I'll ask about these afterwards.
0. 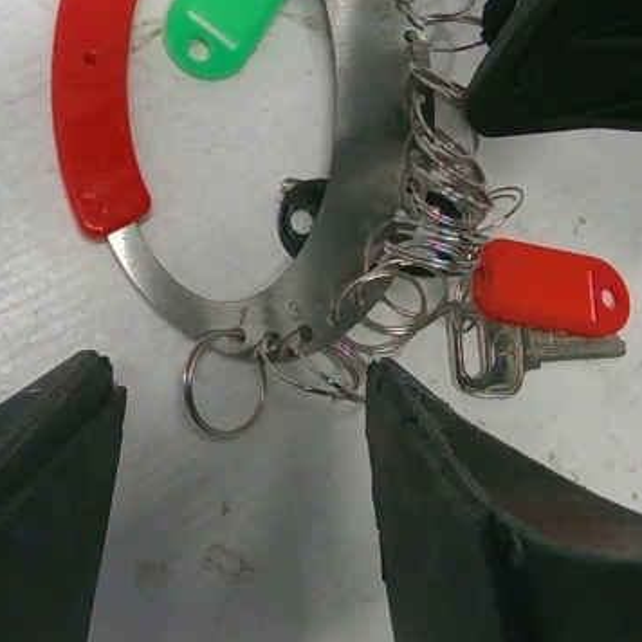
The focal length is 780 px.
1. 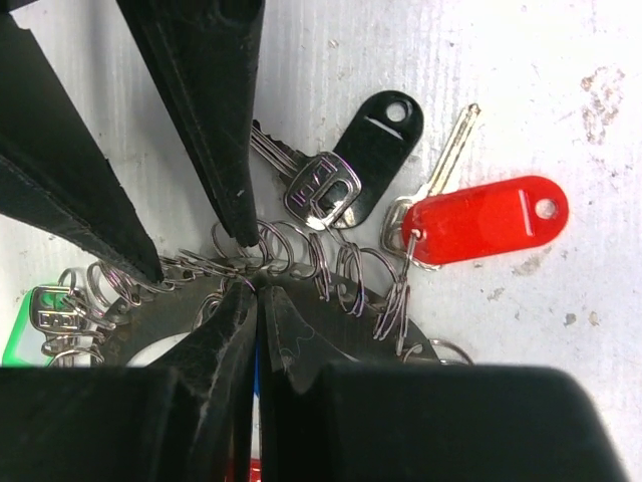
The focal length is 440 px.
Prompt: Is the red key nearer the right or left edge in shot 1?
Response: right

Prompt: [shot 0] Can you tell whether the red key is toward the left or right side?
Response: right

